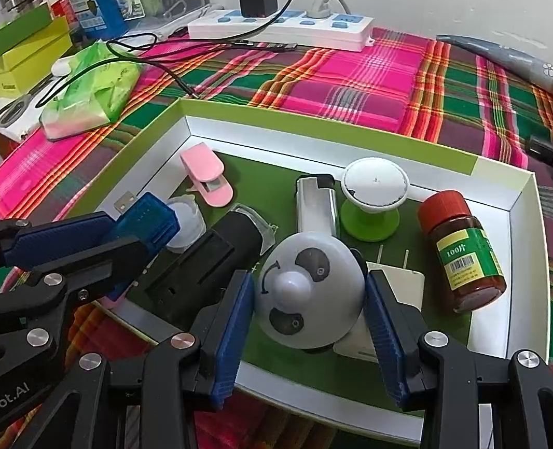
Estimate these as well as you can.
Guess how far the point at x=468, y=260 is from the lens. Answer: 11.7 centimetres
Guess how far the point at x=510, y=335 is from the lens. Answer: 11.8 centimetres
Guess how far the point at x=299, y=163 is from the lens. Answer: 20.5 centimetres
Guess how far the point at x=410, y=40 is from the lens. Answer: 34.1 centimetres
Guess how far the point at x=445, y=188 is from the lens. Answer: 17.3 centimetres
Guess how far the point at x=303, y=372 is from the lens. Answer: 13.0 centimetres
